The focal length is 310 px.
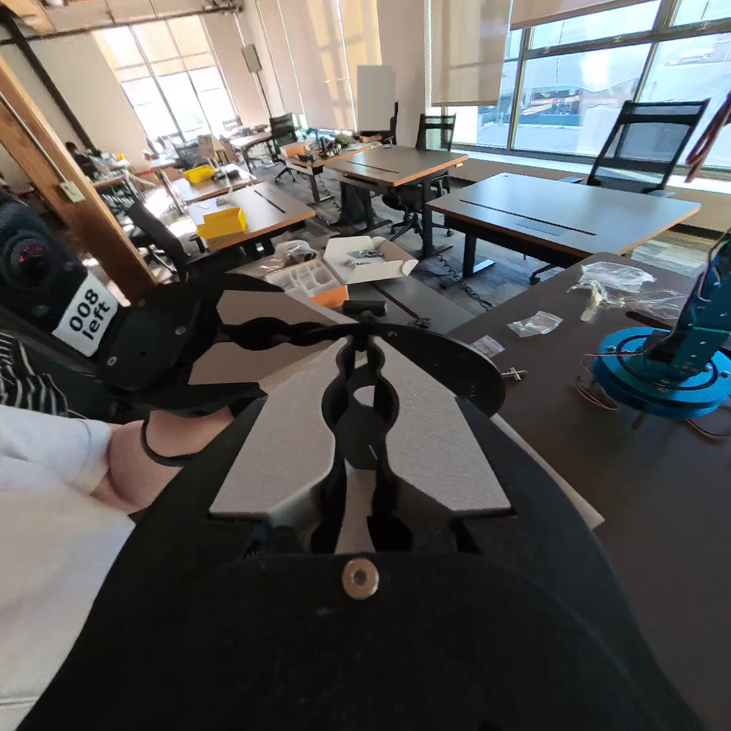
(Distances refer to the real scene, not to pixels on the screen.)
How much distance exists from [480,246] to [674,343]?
293.1 cm

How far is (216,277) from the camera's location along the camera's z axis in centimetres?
19.2

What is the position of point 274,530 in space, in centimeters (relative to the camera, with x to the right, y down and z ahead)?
(-1.8, 3.3, 6.1)

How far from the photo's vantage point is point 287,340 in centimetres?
16.7

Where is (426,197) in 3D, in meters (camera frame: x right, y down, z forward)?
(0.517, -1.417, 2.580)

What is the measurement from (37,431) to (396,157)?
10.672 feet

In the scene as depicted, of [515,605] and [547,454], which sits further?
[547,454]

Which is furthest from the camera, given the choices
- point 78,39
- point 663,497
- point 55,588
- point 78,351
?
point 78,39

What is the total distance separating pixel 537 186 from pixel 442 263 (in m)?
0.955

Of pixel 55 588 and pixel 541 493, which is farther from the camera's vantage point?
pixel 55 588

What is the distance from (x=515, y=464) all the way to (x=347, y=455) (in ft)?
1.161

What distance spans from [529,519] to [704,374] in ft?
1.402

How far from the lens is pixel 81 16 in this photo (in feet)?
15.658

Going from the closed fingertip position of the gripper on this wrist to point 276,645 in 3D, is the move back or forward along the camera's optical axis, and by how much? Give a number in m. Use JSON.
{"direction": "back", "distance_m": 0.110}

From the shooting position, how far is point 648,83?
2.535 meters

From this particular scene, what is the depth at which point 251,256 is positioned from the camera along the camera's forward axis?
2.172 m

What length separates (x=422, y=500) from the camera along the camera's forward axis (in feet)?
0.219

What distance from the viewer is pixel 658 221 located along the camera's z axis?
145.6 centimetres

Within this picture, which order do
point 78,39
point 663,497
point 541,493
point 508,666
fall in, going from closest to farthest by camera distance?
point 508,666, point 541,493, point 663,497, point 78,39

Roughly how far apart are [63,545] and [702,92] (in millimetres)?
4117

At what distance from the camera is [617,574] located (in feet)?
0.932

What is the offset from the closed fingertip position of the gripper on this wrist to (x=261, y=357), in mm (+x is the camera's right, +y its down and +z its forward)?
(-52, 9, 6)

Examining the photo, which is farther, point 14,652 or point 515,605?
point 14,652

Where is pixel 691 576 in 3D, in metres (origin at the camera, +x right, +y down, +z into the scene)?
(0.293, 0.190, 0.275)

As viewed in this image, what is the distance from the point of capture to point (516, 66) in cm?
326.6

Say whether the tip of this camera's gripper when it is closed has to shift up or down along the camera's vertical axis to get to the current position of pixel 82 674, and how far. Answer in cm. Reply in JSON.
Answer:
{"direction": "down", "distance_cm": 5.7}

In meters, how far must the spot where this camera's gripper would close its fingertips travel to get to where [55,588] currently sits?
0.281
